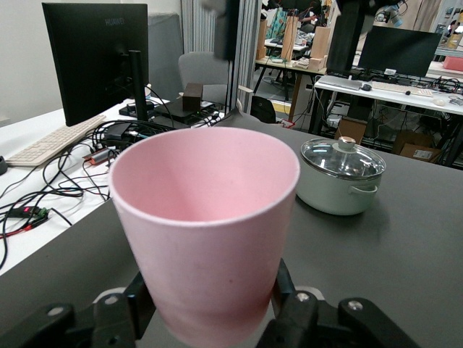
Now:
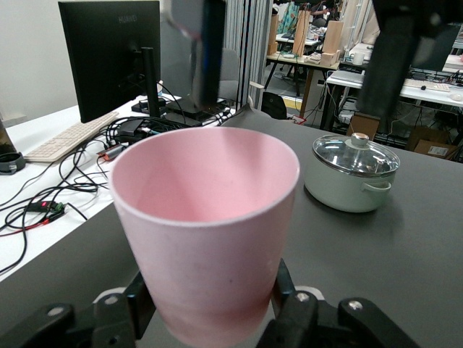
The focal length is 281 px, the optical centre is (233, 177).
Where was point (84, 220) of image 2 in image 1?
[68, 226]
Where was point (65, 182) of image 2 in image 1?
[49, 186]
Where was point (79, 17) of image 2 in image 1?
[64, 19]
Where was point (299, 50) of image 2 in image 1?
[288, 55]
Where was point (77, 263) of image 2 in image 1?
[60, 270]
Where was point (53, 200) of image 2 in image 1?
[36, 205]
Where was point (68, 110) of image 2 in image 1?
[52, 113]
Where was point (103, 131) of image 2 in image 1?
[90, 135]
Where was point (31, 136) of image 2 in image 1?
[14, 140]
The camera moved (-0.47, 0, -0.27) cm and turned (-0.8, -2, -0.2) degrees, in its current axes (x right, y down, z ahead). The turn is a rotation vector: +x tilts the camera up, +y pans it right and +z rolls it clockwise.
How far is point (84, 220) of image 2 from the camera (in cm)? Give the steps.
Same point in image 1: (68, 226)
Lens distortion: small
With the camera's turn undone = (68, 226) rotated by (0.8, 2, 0.2) degrees = (81, 221)
Parallax in x = 81 - 84 = -3 px, too small to triangulate
Depth by eye ≈ 70.6 cm
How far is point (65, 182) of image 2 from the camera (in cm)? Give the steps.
Same point in image 1: (49, 186)
Lens distortion: small
With the camera's turn undone = (49, 186) rotated by (0.8, 2, 0.2) degrees = (63, 181)
Parallax in x = 63 - 65 = -2 px, too small to triangulate
Depth by eye ≈ 83.2 cm
